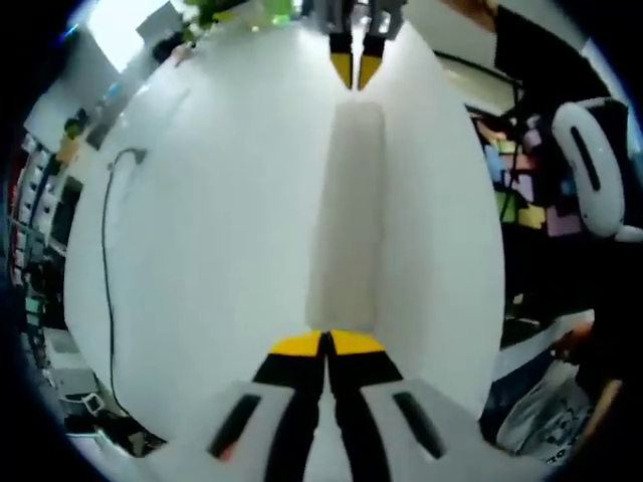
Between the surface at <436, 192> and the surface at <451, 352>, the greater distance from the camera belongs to the surface at <436, 192>.
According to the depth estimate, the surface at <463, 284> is 170 millimeters from the camera.
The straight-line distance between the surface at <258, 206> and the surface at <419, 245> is 167 millimeters.
